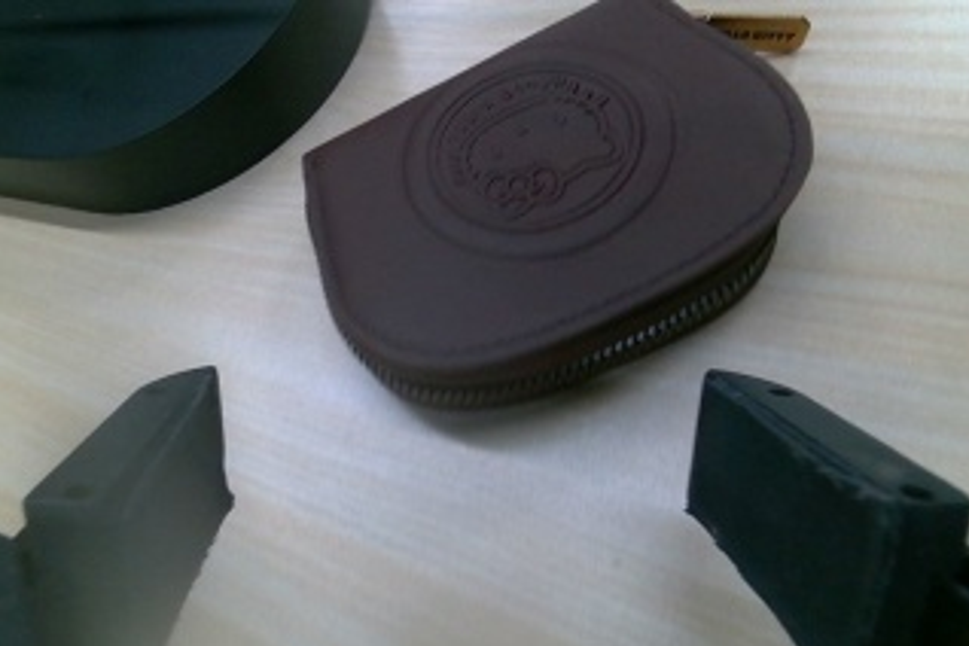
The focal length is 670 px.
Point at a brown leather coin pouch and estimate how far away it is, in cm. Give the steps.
Location: (550, 205)
Endpoints: (338, 324), (790, 91)
Size in the image = √((790 − 338)² + (324 − 91)²) = 509 px
True size ≈ 10.7 cm
Distance = focal length × true size ÷ size in the image = 670 × 10.7 ÷ 509 = 14.1 cm
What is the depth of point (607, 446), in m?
0.145
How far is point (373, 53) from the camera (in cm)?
22.2
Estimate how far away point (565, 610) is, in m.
0.134
